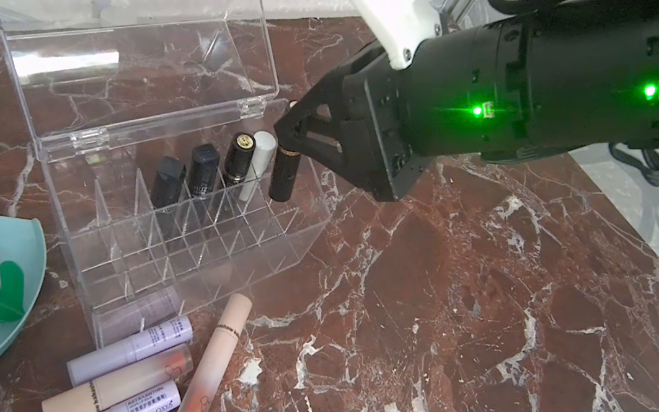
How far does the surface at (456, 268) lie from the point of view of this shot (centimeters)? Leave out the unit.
44.6
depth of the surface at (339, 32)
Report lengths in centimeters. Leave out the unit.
59.5
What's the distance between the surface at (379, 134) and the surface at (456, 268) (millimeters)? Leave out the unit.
274
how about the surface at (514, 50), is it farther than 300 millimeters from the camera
No.
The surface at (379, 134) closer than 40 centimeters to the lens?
Yes.
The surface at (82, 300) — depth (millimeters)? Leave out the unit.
270
